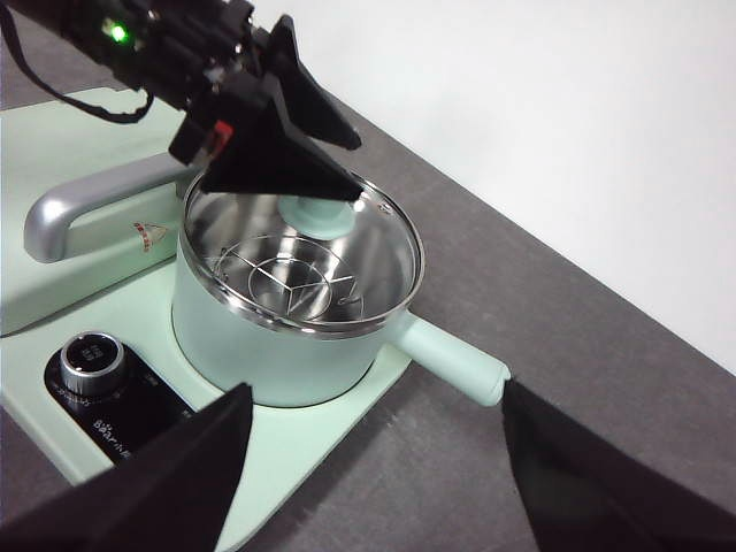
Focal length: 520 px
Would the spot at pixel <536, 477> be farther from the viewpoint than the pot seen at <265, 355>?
no

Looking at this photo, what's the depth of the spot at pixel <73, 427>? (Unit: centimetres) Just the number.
29.0

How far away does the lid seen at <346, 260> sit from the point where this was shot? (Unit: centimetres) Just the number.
38.4

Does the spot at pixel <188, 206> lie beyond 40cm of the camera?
no

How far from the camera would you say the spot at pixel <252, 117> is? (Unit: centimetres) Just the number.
24.7

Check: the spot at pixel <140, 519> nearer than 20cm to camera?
yes

